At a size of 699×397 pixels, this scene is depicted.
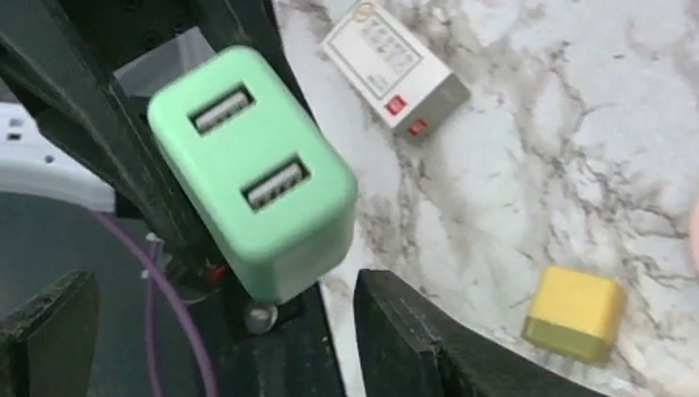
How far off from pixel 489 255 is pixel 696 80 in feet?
0.501

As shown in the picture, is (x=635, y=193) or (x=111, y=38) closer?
(x=111, y=38)

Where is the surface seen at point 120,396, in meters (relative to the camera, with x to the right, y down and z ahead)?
(-0.199, 0.171, 0.565)

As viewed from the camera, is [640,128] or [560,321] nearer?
[560,321]

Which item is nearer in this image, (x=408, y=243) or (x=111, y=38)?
(x=111, y=38)

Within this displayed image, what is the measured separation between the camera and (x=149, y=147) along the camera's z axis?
0.454ft

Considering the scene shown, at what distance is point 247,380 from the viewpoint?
0.502 m

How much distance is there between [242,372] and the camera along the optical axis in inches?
19.95

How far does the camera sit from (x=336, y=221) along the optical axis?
0.122 m

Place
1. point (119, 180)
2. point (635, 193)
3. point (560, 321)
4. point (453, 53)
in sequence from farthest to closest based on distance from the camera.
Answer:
point (453, 53) → point (635, 193) → point (560, 321) → point (119, 180)

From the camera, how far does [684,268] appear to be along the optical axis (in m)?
0.381

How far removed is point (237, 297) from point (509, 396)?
1.534ft

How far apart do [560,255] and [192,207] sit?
319 mm

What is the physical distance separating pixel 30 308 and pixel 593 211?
363 mm

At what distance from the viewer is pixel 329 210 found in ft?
0.393

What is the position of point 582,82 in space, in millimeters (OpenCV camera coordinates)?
(144, -73, 445)

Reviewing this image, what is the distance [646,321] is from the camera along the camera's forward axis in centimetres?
38.2

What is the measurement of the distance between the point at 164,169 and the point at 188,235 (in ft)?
0.048

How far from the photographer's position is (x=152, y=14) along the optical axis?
18.8 centimetres

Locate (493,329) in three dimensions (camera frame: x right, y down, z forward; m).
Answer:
(0.085, 0.079, 0.424)

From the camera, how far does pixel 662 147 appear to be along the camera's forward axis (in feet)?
1.339

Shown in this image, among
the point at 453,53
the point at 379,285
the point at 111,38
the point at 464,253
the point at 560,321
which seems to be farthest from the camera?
the point at 453,53

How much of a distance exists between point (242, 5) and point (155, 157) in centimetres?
3.7
